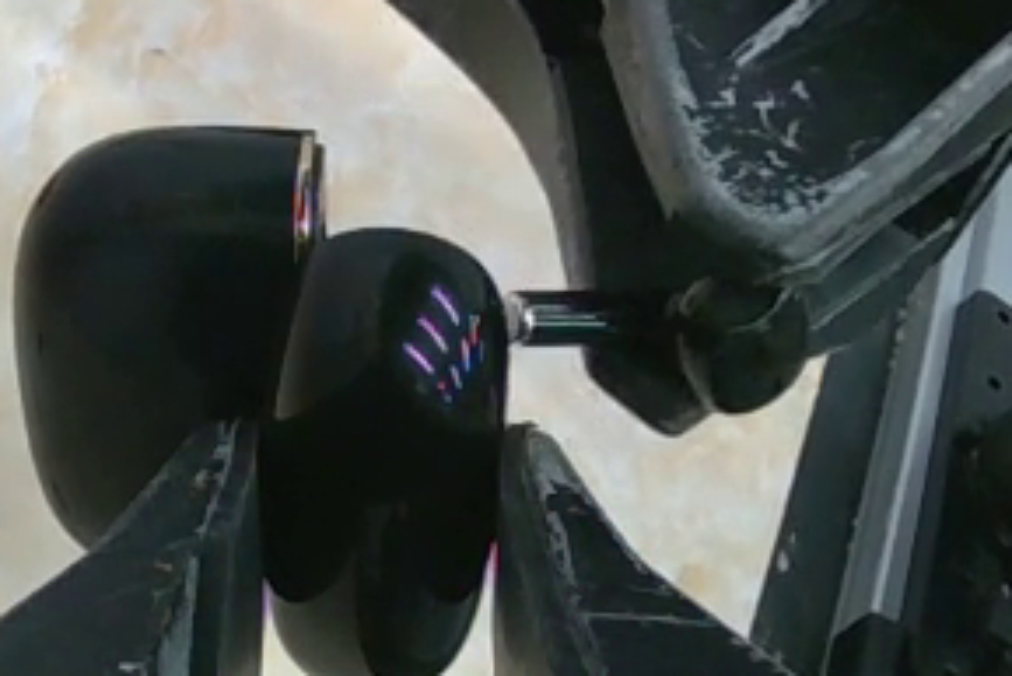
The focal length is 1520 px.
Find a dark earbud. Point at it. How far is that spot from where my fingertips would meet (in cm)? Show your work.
Where the fingertips would meet: pixel (371, 474), depth ≈ 14.9 cm
Dark earbud: pixel (393, 397), depth ≈ 12.8 cm
Ahead = object depth - fingertip depth = 12.8 - 14.9 = -2.1 cm
Right of the fingertips ≈ 0.2 cm
Down from the fingertips ≈ -0.9 cm
Straight-line distance = √(ahead² + right² + down²) = √((-2.1)² + 0.2² + (-0.9)²) = 2.3 cm
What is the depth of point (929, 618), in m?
0.474
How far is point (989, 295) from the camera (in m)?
0.591
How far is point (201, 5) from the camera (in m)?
0.491
